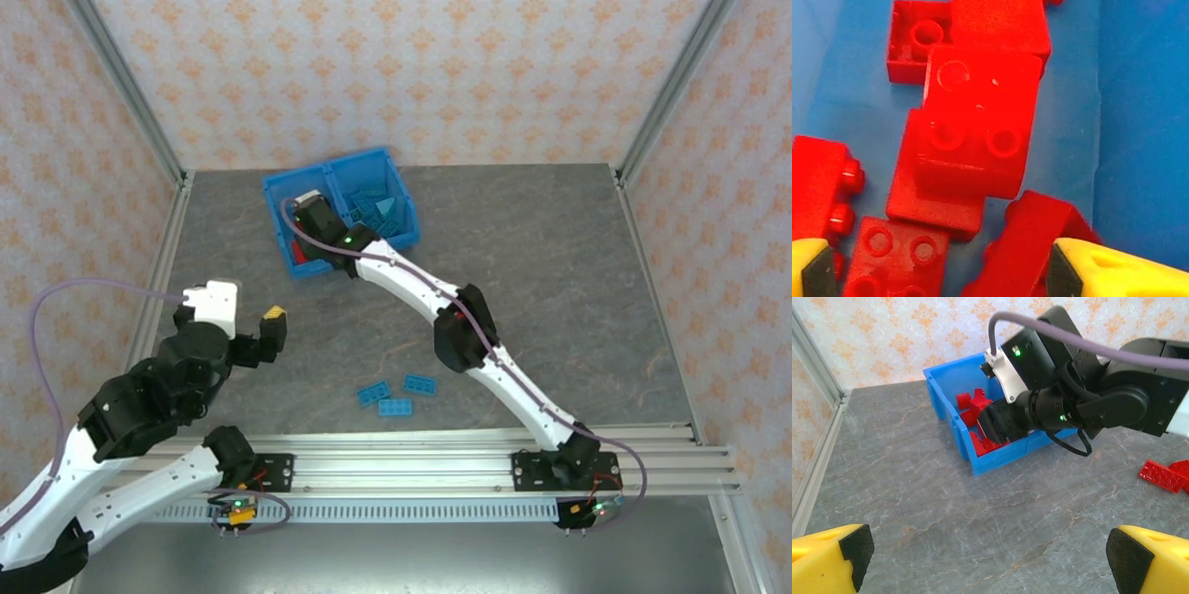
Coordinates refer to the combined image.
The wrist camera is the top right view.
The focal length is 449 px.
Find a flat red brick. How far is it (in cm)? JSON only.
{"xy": [893, 272], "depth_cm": 14.7}
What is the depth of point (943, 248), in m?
0.15
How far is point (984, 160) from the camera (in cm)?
12.3
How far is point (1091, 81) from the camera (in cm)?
20.2
